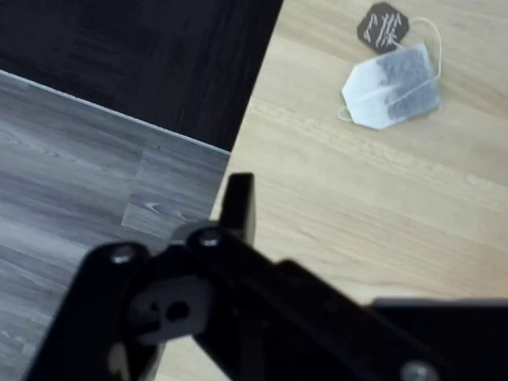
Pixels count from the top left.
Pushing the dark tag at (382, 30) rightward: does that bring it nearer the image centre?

No

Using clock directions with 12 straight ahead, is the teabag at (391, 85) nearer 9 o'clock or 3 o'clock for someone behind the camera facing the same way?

3 o'clock

